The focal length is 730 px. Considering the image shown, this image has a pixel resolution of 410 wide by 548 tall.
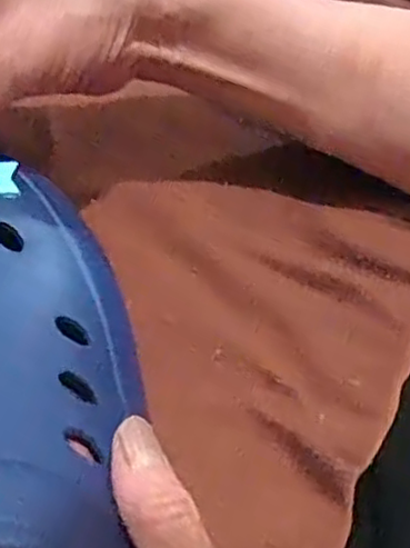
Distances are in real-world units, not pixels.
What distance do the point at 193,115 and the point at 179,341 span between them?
120 millimetres

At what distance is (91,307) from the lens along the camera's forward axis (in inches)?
10.05

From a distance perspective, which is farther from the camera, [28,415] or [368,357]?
[368,357]

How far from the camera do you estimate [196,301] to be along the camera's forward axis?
306 millimetres

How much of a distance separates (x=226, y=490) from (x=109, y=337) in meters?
0.075

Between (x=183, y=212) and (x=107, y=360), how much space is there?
95 millimetres

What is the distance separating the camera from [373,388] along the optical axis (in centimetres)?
30.3

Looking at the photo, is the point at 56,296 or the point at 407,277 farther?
the point at 407,277

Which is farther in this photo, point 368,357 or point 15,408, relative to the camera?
point 368,357

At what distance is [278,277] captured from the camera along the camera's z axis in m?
0.315

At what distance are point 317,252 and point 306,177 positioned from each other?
0.037 metres

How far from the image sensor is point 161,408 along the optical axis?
29.0cm

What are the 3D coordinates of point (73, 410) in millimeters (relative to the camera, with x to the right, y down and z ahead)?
(-39, 39, 223)

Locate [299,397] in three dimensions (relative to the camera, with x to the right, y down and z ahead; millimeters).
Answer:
(36, 46, 297)

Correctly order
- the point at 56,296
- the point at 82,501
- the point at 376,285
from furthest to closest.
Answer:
the point at 376,285 > the point at 56,296 > the point at 82,501

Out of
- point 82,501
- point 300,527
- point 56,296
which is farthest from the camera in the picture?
point 300,527

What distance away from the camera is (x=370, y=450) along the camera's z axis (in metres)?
0.296

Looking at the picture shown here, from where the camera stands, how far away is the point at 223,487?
284 millimetres

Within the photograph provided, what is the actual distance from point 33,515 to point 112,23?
15.4 centimetres

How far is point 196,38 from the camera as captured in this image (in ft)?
0.868

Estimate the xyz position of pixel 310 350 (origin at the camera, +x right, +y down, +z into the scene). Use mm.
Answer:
(42, 29, 306)

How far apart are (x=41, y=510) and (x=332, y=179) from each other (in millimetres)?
201

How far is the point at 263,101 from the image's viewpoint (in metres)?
0.288
